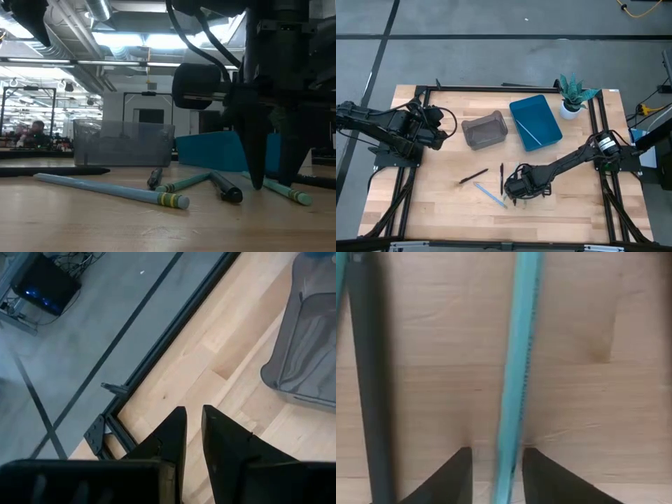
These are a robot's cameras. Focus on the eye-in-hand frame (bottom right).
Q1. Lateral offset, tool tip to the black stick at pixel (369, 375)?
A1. Left 4.3 centimeters

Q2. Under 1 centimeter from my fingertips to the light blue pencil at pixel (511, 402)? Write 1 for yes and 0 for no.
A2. 0

